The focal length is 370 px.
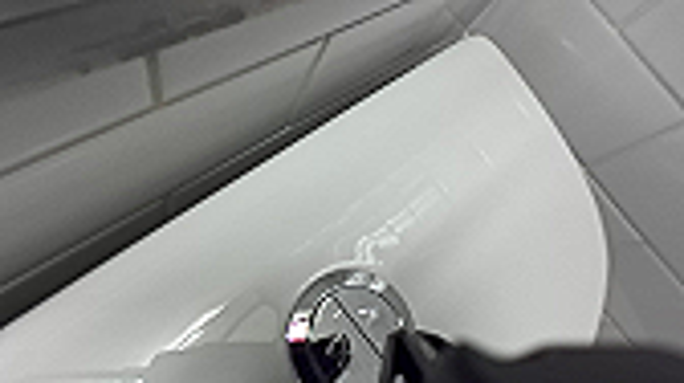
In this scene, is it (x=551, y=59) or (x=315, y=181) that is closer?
(x=315, y=181)

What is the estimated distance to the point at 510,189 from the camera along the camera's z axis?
255mm

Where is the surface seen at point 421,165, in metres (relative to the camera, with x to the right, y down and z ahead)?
(0.055, -0.023, 0.237)

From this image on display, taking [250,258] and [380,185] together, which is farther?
[380,185]

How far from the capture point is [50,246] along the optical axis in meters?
0.163

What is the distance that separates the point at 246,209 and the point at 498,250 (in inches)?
6.33

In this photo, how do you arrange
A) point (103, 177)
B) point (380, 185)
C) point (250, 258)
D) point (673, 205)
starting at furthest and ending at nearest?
point (673, 205) > point (380, 185) > point (250, 258) > point (103, 177)

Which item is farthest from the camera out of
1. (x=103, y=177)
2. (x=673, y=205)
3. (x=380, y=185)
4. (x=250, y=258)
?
(x=673, y=205)

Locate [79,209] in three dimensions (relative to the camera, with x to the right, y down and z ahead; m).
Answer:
(-0.109, 0.004, 0.153)

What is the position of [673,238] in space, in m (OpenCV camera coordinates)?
(0.273, 0.031, 0.293)

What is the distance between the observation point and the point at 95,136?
4.75 inches

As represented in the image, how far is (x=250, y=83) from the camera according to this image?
16.3 centimetres

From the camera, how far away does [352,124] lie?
9.02 inches

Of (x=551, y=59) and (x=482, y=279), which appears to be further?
(x=551, y=59)

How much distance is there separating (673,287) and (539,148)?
176 millimetres

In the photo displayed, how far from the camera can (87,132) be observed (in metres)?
0.116

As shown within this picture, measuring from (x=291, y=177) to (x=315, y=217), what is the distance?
1.02 inches

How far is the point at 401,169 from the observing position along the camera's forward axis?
9.17 inches

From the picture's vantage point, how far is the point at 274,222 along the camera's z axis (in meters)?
0.188

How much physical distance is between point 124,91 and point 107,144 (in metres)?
0.026

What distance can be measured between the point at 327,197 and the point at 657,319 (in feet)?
1.120

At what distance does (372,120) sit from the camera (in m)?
0.236

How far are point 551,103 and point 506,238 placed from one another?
153 millimetres
